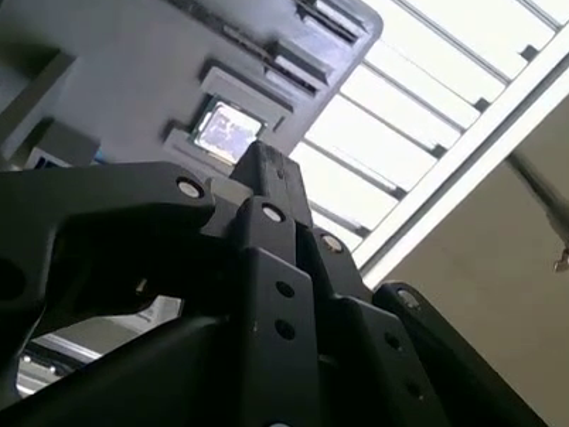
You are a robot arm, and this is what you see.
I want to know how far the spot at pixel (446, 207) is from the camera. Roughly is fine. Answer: 40 centimeters
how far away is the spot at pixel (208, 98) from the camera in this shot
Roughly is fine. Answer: 34 centimeters
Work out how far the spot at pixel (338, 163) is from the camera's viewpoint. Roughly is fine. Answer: 38 centimeters
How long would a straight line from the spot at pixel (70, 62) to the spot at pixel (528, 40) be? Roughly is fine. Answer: 27 centimeters
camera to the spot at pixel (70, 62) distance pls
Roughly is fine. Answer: 31 centimeters
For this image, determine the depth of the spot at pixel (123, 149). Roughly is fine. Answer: 35 centimeters
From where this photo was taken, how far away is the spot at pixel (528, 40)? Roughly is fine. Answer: 34 centimeters
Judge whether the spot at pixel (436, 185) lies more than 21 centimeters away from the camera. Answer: Yes
